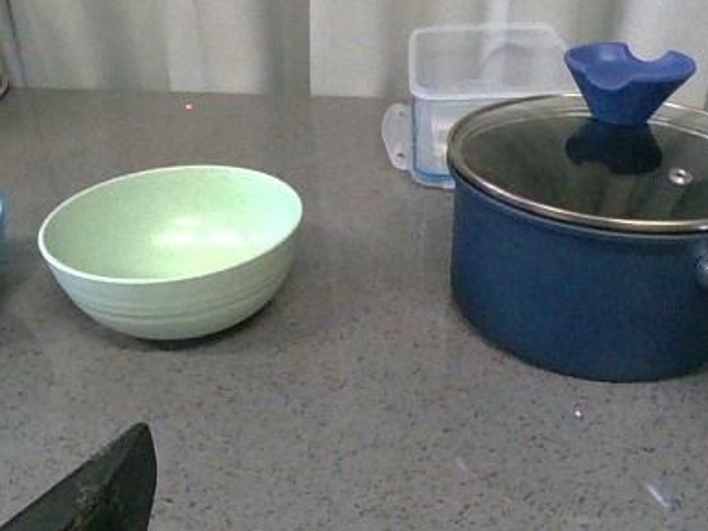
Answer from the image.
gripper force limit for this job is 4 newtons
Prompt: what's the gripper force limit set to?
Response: the gripper force limit is 4 newtons.

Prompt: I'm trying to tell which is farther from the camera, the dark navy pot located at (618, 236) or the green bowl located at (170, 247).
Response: The green bowl is further away.

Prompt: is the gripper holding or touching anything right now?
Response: no, the gripper isn't holding or touching anything.

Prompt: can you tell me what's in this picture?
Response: a light green bowl, a blue pot with a glass lid and a clear plastic container sit on a speckled grey counter in front of a pale curtain.

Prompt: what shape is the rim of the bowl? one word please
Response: round

